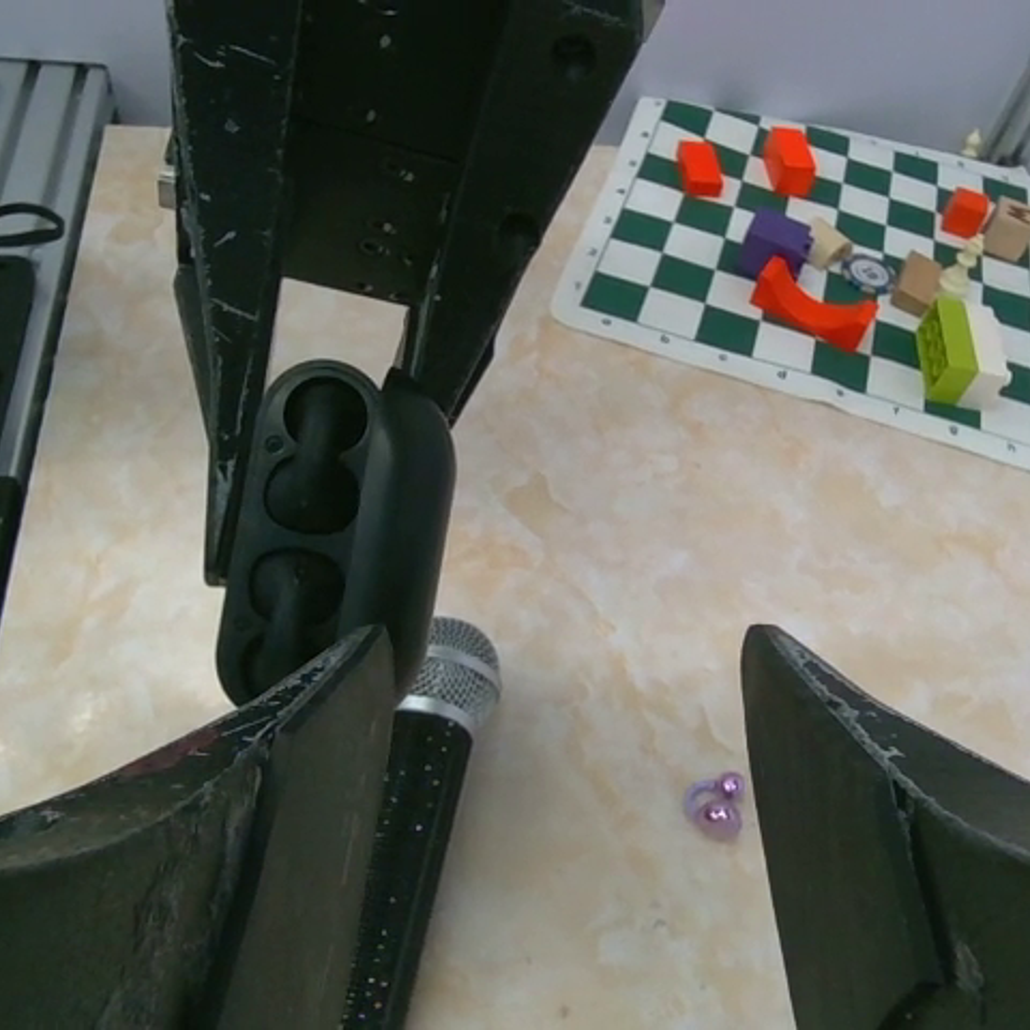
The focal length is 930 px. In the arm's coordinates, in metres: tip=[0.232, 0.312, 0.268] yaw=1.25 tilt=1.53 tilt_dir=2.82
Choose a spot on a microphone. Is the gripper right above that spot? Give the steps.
Microphone: pixel (449, 702)
Where the gripper would land: (446, 985)
Error right in the image ≈ -0.011 m
Error up in the image ≈ 0.093 m
Image right, in the arm's axes = (cos(yaw), sin(yaw)) = (cos(1.25), sin(1.25)) = (0.315, 0.949)
Image up, in the arm's axes = (-sin(yaw), cos(yaw)) = (-0.949, 0.315)
Move = error right * image right + error up * image up = -0.011 * (0.315, 0.949) + 0.093 * (-0.949, 0.315) = (-0.092, 0.019) m
Goal = tip + move = (0.232, 0.312) + (-0.092, 0.019) = (0.140, 0.331) m
Distance to move = sqrt((-0.092)^2 + 0.019^2) = 0.094 m
Lined up (within 0.02 m)? 0.094 >= 0.02, so no
